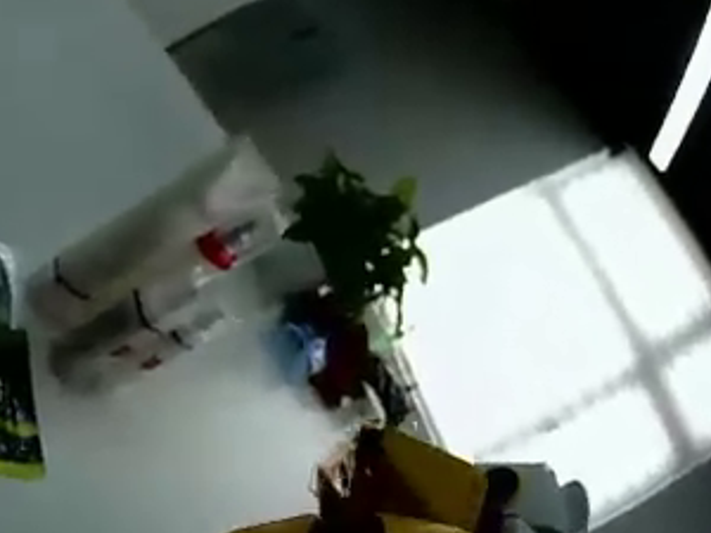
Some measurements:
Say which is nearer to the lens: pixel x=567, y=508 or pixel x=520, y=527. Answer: pixel x=520, y=527
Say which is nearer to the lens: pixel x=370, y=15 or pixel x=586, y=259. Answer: pixel x=586, y=259
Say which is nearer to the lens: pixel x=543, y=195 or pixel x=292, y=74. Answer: pixel x=543, y=195
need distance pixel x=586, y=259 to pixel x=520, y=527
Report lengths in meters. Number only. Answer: 2.55
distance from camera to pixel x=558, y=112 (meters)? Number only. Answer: 2.73
